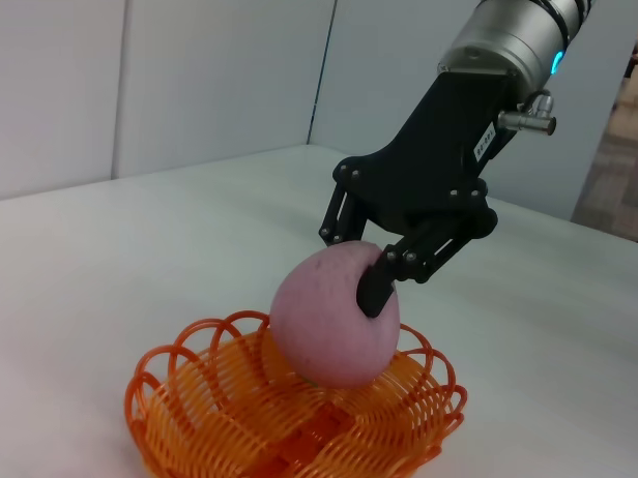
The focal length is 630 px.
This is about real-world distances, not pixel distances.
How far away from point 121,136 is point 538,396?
40.4 cm

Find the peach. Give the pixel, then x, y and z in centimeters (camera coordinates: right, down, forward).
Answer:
[323, 327], at (0.2, 3.5, 24.9)

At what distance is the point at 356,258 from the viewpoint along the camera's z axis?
259 millimetres

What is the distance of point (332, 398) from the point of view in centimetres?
32.0

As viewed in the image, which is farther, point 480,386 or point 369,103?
point 369,103

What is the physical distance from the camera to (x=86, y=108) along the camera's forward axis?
1.708ft

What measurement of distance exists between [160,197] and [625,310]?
1.328 ft

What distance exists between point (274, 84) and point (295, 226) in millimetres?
248

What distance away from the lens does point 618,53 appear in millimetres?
703

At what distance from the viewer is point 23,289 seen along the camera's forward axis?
1.232 feet

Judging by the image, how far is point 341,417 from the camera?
1.013ft

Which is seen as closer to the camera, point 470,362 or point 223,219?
point 470,362

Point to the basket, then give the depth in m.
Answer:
(195, 416), 0.276 m

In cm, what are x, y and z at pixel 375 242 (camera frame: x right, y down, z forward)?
(5.0, 0.3, 56.3)

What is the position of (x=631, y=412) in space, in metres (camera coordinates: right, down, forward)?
(0.183, 0.102, 0.375)

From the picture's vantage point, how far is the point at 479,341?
0.42m

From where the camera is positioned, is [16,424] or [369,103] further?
[369,103]

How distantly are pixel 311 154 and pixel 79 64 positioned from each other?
0.37 meters

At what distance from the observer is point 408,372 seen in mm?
328
